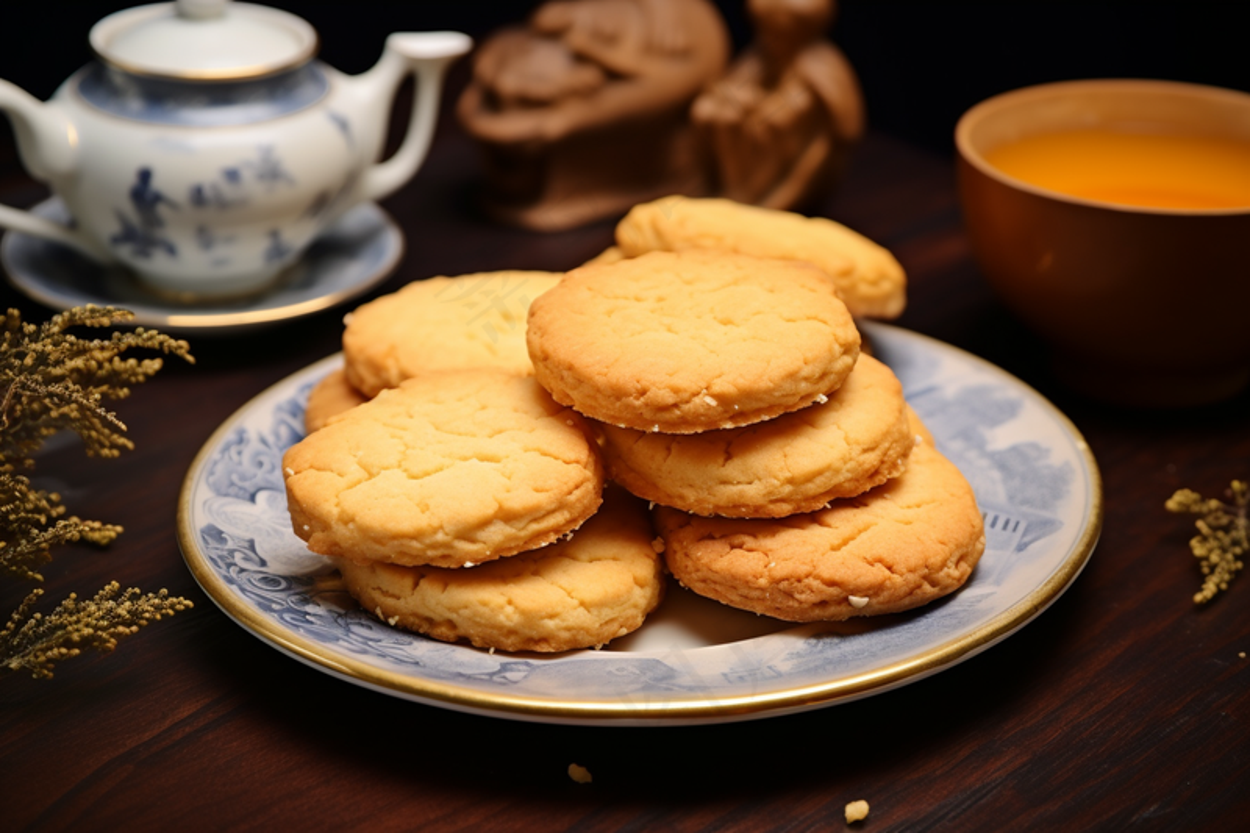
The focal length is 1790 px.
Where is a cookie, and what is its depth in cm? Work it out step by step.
Location: (692, 339)
Endpoints: (530, 343), (858, 336)
Size in the image = sqrt((858 - 530)^2 + (343 - 336)^2) = 328 px
Physical size ≈ 7.0 cm
Distance = focal length * physical size / size in the image = 1790 * 7.0 / 328 = 38.2 cm
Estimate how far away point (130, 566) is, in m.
0.414
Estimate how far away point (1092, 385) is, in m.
0.492
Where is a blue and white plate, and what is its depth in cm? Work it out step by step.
Location: (685, 625)
Endpoints: (216, 600), (1091, 544)
Size in the image = sqrt((1091 - 216)^2 + (600 - 544)^2) = 877 px
Physical size ≈ 18.5 cm
Distance = focal length * physical size / size in the image = 1790 * 18.5 / 877 = 37.8 cm
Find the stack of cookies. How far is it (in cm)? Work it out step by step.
Location: (646, 414)
Endpoints: (285, 466), (913, 419)
Size in the image = sqrt((913 - 285)^2 + (466 - 419)^2) = 630 px
Physical size ≈ 13.4 cm
Distance = focal length * physical size / size in the image = 1790 * 13.4 / 630 = 38.1 cm
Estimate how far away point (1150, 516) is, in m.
0.441
